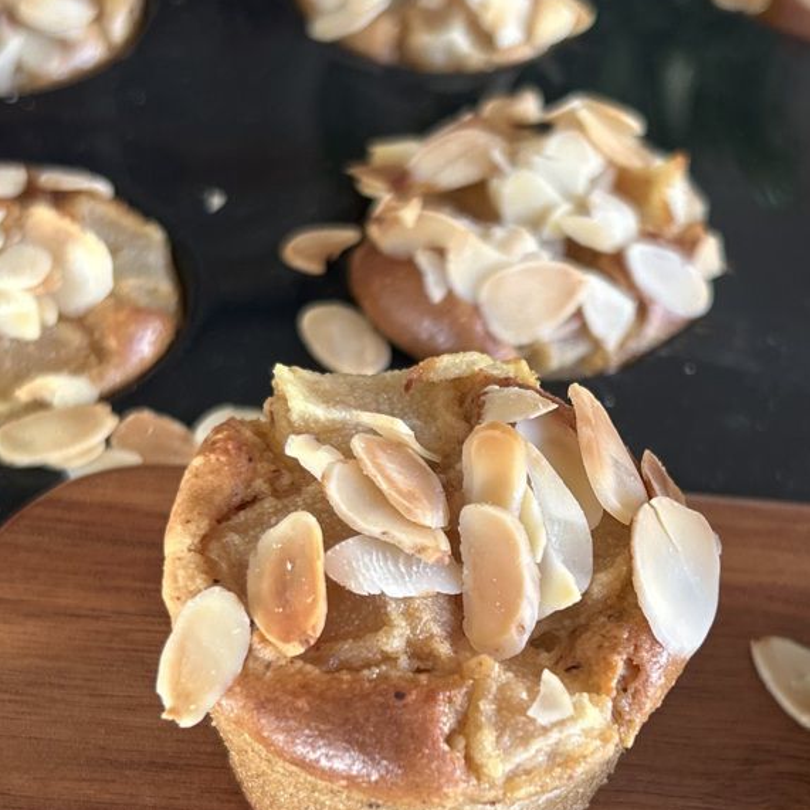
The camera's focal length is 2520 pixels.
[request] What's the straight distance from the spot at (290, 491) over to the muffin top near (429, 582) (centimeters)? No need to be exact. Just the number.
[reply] 2
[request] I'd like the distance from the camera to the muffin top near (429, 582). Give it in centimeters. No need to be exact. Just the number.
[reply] 23
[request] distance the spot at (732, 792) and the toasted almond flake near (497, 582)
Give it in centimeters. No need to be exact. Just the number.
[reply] 4
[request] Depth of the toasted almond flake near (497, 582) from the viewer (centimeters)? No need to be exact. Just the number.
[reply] 23
